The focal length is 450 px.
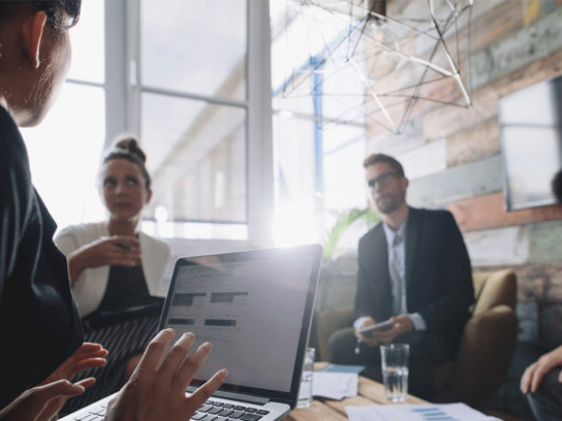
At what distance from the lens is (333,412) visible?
1132mm

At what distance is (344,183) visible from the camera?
404 cm

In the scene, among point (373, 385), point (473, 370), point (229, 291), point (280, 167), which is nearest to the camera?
point (229, 291)

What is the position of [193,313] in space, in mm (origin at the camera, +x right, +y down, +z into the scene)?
(-181, 212, 915)

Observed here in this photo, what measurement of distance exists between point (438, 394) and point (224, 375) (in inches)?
74.1

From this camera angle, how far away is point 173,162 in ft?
9.37

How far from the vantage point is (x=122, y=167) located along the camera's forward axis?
2.12 meters

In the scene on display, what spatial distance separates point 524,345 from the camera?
2.59 metres

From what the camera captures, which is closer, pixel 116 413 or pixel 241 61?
pixel 116 413

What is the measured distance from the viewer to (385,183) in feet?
8.05

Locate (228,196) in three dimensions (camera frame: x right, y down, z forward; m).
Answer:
(-0.36, -0.10, 3.06)

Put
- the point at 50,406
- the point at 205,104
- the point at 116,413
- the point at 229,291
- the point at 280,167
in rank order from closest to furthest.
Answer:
the point at 116,413 < the point at 50,406 < the point at 229,291 < the point at 205,104 < the point at 280,167

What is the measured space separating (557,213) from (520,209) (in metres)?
0.19

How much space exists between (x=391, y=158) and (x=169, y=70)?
59.6 inches

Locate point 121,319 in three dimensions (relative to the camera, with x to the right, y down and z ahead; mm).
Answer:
(-630, 430, 1729)

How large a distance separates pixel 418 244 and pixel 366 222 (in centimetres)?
96

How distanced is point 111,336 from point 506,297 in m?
1.88

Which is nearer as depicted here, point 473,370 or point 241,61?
point 473,370

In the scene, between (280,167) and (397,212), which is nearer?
(397,212)

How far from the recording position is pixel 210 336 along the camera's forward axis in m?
0.87

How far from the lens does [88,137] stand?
8.52ft

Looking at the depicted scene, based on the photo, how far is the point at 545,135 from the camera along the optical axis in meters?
2.40

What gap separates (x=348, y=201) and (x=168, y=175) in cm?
175
